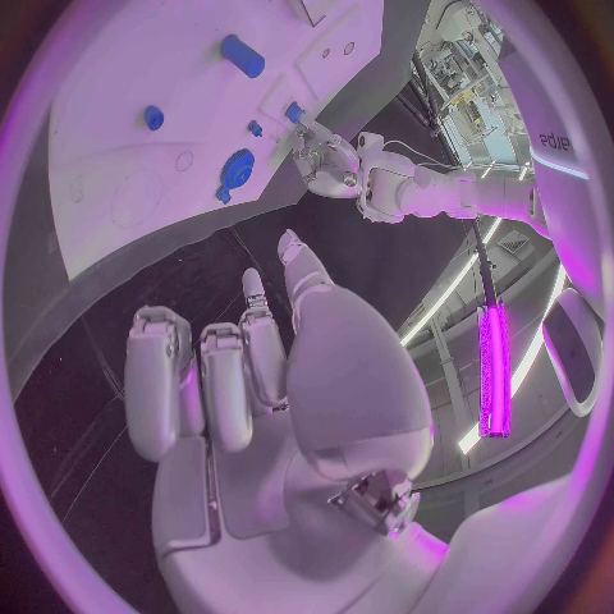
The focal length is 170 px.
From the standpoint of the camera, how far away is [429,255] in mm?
909

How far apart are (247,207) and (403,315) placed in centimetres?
106.7

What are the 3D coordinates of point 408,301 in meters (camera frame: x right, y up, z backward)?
(0.705, 0.027, -1.011)

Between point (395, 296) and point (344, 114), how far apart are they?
34.69 inches

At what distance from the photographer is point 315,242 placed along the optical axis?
0.886 meters

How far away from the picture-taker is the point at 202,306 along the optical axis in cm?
75.9

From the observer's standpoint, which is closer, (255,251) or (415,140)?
(415,140)

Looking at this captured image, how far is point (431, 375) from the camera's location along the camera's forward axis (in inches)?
78.96

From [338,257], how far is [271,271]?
1.202 ft

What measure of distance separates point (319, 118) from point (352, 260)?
0.676 metres

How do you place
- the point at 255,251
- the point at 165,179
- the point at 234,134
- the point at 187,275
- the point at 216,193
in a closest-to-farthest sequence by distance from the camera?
1. the point at 165,179
2. the point at 234,134
3. the point at 216,193
4. the point at 187,275
5. the point at 255,251

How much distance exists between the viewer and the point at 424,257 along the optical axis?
2.997 ft

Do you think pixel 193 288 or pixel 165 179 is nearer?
pixel 165 179

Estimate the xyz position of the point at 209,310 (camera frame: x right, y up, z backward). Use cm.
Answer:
(-44.9, -1.5, -78.0)

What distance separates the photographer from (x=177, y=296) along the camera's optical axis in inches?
26.44

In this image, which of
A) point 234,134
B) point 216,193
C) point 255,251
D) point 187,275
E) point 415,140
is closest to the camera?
point 234,134

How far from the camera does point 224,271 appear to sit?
34.32 inches

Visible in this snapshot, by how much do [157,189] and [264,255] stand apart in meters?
0.768

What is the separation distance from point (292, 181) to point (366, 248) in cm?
54.2

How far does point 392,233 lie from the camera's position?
2.824ft

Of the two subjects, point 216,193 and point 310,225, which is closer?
point 216,193

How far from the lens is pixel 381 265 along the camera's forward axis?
92.8 cm

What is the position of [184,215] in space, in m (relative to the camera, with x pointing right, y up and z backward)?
(-0.183, 0.115, -0.224)
